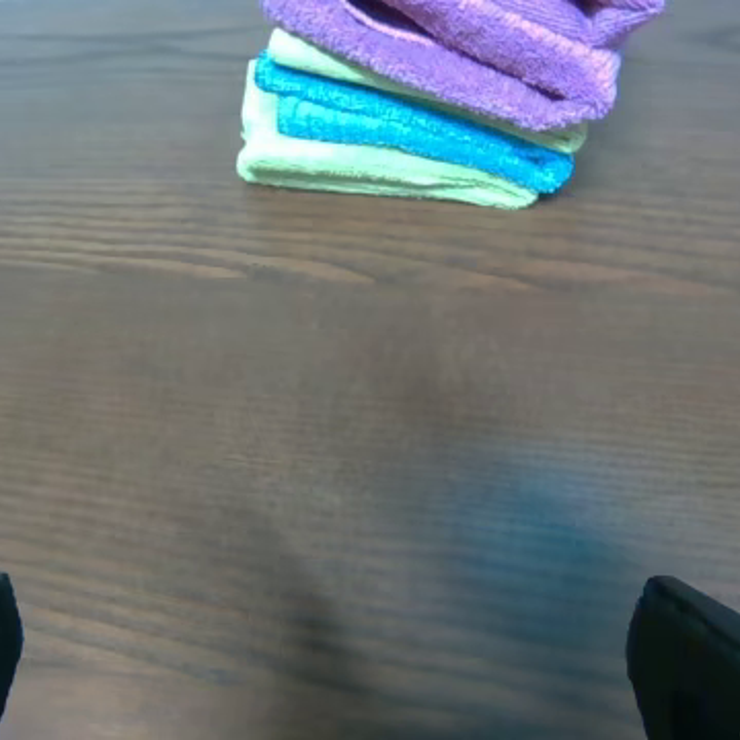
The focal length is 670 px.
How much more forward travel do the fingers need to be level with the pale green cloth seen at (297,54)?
Approx. 26.6 centimetres.
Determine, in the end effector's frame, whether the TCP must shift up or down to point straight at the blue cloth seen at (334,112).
Move up.
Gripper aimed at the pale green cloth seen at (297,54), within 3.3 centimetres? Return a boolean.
false
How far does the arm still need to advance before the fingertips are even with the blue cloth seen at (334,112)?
About 27.3 centimetres along the axis.
